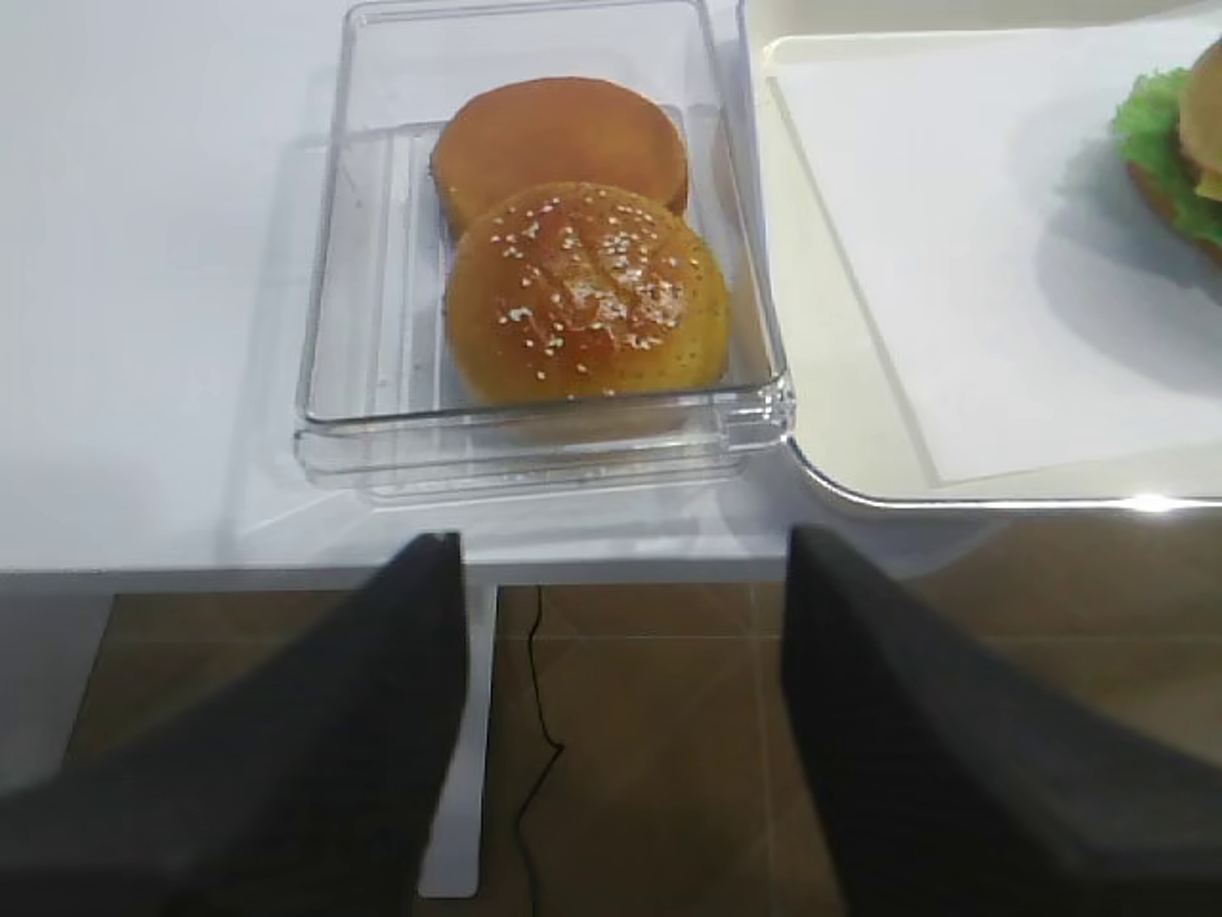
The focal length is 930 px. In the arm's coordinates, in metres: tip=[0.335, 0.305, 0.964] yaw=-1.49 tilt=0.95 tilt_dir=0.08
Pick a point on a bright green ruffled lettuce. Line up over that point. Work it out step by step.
Bright green ruffled lettuce: pixel (1148, 119)
Going straight down, the gripper lands at: (614, 824)
Offset right in the image: about 0.193 m
Offset up in the image: about 0.226 m
Image right, in the arm's axes = (cos(yaw), sin(yaw)) = (cos(-1.49), sin(-1.49)) = (0.081, -0.997)
Image up, in the arm's axes = (-sin(yaw), cos(yaw)) = (0.997, 0.081)
Move = offset right * image right + offset up * image up = 0.193 * (0.081, -0.997) + 0.226 * (0.997, 0.081) = (0.241, -0.174) m
Target = tip + move = (0.335, 0.305) + (0.241, -0.174) = (0.576, 0.131) m
Distance to move = sqrt(0.241^2 + (-0.174)^2) = 0.297 m
Lined up before the move (within 0.02 m)? 0.297 >= 0.02, so no
